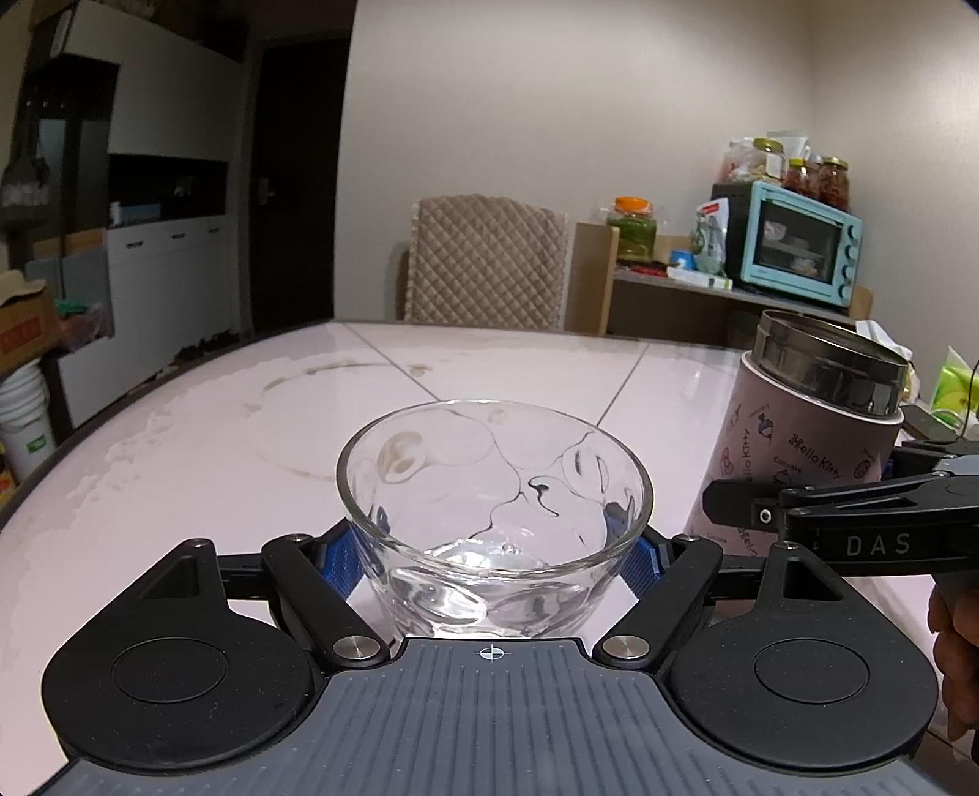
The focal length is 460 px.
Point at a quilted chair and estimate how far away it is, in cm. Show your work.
Pixel: (484, 262)
Endpoints: (408, 255), (569, 268)
Size in pixels = sqrt((569 - 408)^2 + (268 - 255)^2) = 162 px
Physical size: about 43.3 cm
Depth = focal length * physical size / size in pixels = 460 * 43.3 / 162 = 123.0 cm
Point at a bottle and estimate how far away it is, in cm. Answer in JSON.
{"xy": [808, 427], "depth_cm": 14.0}
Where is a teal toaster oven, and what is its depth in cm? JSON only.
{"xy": [796, 250], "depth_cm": 107.7}
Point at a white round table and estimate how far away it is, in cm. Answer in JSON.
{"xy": [490, 379], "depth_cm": 43.9}
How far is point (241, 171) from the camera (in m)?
2.381
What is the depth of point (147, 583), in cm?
6.9
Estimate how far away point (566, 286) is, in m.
1.395
